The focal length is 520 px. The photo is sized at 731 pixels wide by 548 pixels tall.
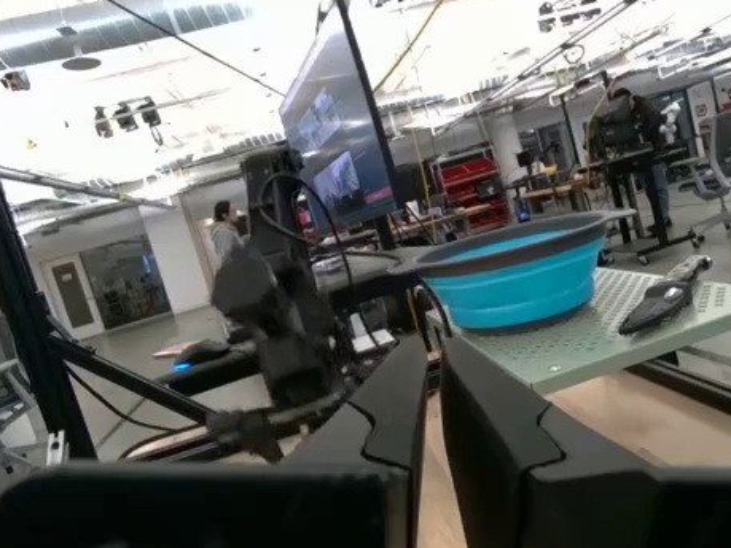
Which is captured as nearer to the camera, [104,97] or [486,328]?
[486,328]

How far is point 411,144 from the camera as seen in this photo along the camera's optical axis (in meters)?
4.425

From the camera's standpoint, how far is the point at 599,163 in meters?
4.066

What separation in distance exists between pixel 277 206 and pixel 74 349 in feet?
1.156

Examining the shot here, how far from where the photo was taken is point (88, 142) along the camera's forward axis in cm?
421.0

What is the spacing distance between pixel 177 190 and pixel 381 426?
4721 mm

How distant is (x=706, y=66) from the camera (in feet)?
14.746

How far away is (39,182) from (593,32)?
15.625 feet

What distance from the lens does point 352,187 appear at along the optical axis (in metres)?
1.192

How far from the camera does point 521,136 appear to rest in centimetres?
458.5

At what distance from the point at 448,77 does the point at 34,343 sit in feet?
13.758

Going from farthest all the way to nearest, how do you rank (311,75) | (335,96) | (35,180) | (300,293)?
1. (35,180)
2. (311,75)
3. (335,96)
4. (300,293)

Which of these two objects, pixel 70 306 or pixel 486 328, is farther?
pixel 70 306

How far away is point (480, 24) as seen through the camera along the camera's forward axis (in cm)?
430.7

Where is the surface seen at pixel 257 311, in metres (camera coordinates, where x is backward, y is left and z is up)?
(-0.491, 0.101, -0.035)

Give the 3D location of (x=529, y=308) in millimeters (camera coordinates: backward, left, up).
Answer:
(-439, -141, -29)

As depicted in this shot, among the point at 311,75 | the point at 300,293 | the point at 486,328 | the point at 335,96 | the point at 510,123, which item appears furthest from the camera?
the point at 510,123

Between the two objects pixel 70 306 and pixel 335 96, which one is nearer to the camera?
pixel 335 96

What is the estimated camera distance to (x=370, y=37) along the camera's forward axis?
13.663 ft

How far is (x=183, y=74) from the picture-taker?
13.909 ft

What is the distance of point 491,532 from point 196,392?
3.647ft

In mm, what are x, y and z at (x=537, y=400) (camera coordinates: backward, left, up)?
(-75, -25, -19)

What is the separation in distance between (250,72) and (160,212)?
1408 millimetres
